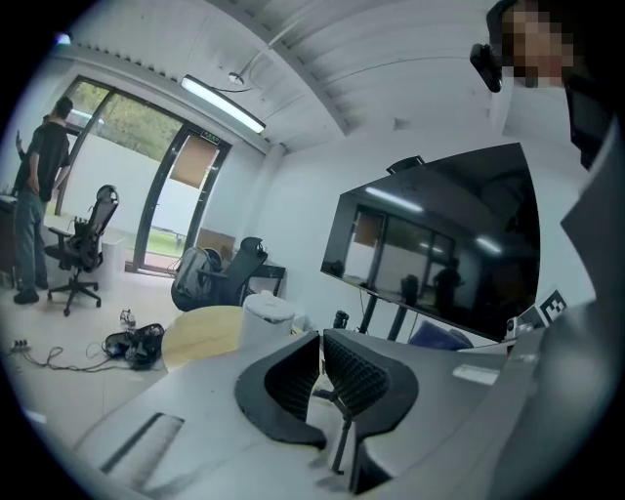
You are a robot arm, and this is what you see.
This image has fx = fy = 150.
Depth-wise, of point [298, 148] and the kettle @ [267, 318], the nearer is the kettle @ [267, 318].
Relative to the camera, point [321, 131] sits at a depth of 180 centimeters.
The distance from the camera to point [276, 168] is 241 centimeters.
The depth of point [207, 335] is 42 centimeters.
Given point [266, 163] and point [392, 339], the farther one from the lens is point [266, 163].
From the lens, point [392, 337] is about 66 centimeters away.
